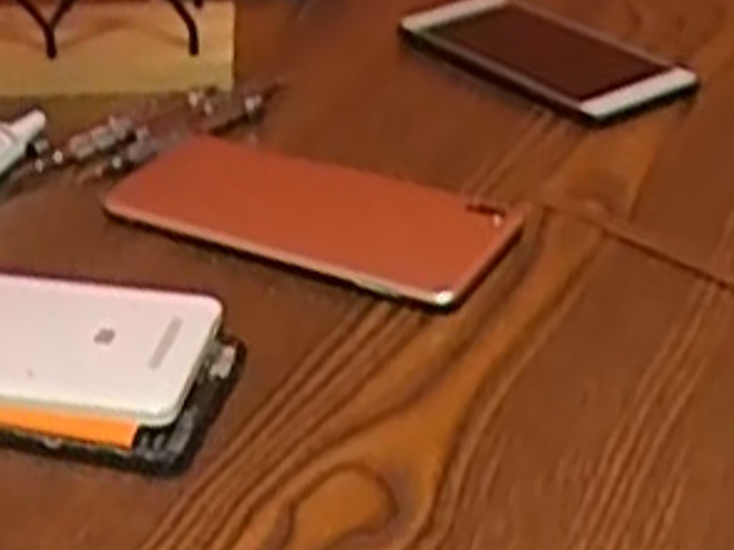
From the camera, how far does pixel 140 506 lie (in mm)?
443

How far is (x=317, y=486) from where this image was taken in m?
0.454

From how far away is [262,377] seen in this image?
0.500 meters

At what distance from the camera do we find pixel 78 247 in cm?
58.0

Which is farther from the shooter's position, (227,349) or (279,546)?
(227,349)

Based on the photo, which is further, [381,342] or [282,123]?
[282,123]

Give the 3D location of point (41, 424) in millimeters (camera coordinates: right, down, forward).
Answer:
(-102, 47, 461)

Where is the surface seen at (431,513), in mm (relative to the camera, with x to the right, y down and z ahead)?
(19, 71, 447)

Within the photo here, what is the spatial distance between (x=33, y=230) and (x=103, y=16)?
0.532 feet

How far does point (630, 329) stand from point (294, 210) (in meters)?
0.136

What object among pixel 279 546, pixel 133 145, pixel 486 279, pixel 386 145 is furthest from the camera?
pixel 386 145

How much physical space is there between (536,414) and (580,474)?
0.037 metres

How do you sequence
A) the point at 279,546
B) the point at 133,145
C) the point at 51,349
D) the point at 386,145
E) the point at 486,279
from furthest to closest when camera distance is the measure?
the point at 386,145
the point at 133,145
the point at 486,279
the point at 51,349
the point at 279,546

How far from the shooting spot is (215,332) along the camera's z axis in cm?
51.1

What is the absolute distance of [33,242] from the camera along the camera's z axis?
0.585m

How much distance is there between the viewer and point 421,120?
72.9 centimetres

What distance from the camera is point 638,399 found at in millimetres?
496

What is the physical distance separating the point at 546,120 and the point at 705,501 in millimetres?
259

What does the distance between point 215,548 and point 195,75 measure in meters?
0.324

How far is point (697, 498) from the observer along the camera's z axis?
45.6 cm

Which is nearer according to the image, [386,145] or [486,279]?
[486,279]

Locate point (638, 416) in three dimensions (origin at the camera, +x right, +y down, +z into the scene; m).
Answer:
(0.086, 0.045, 0.489)

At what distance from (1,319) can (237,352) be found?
8.1cm
